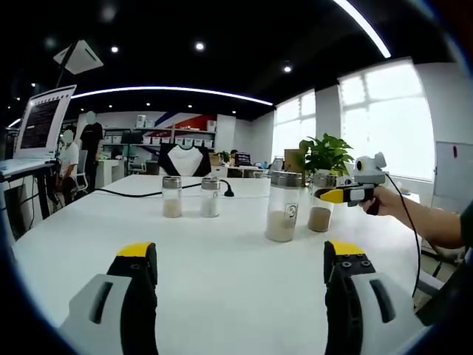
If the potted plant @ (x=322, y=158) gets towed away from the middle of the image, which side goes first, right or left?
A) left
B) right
B
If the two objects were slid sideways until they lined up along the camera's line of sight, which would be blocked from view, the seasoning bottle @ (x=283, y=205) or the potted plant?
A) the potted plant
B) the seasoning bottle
A
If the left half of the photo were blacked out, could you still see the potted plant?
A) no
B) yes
B
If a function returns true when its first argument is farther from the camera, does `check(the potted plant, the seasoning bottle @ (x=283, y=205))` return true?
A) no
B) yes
B
